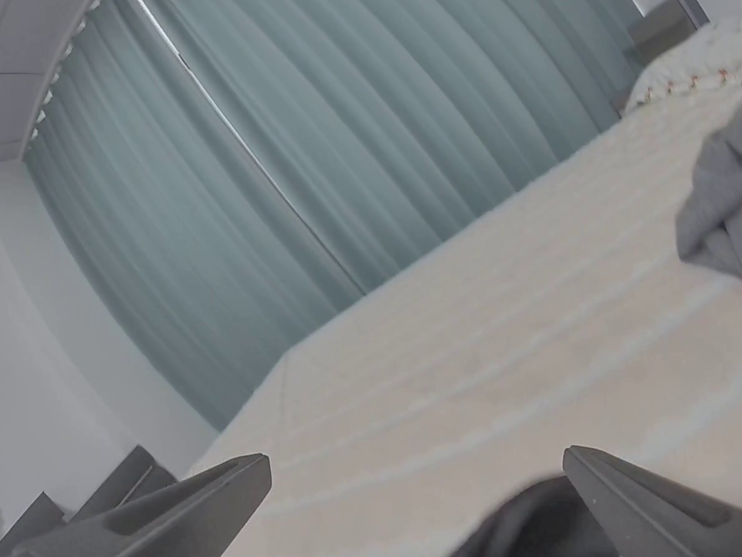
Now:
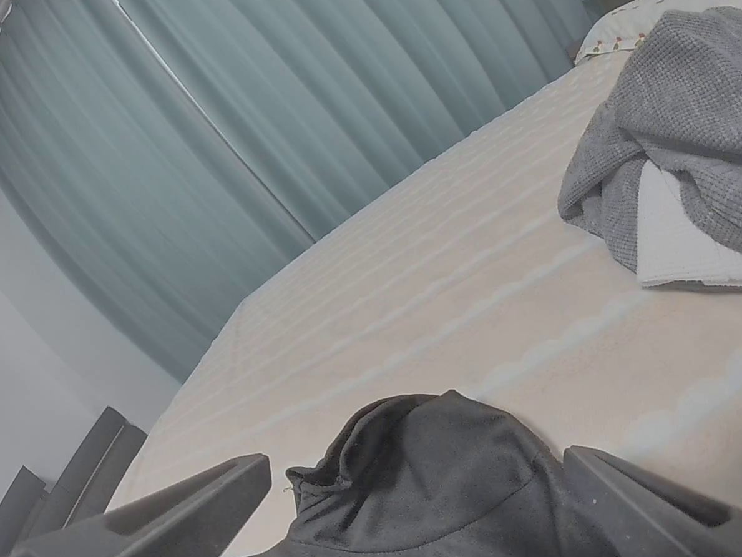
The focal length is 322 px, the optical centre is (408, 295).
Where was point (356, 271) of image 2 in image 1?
[427, 323]
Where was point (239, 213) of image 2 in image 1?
[288, 263]
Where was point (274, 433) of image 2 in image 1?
[345, 504]
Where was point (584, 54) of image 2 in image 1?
[635, 102]
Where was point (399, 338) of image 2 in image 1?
[507, 397]
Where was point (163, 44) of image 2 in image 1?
[222, 93]
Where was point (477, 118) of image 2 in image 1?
[529, 171]
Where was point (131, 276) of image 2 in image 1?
[174, 317]
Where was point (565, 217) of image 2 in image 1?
[685, 257]
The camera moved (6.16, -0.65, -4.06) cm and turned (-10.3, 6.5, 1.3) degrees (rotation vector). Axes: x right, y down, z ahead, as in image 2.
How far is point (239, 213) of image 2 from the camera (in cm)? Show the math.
Match in image 1: (288, 263)
Lens distortion: too large to triangulate
Estimated depth ≈ 137.6 cm
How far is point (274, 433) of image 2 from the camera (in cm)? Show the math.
Match in image 1: (345, 504)
Lens distortion: too large to triangulate
Estimated depth ≈ 31.8 cm
